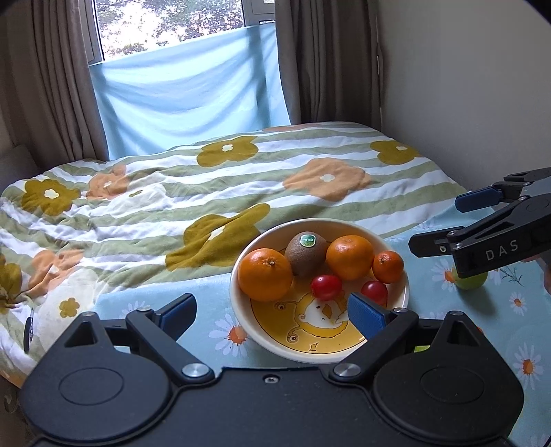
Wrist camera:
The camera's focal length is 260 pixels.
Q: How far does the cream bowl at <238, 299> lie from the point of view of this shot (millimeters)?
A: About 267 millimeters.
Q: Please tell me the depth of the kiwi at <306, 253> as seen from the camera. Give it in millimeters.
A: About 297 millimeters.
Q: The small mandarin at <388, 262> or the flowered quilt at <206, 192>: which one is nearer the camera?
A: The small mandarin.
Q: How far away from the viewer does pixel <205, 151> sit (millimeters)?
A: About 1050 millimeters.
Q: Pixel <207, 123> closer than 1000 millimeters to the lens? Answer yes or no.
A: No.
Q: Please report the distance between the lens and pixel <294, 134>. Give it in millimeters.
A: About 1069 millimeters.
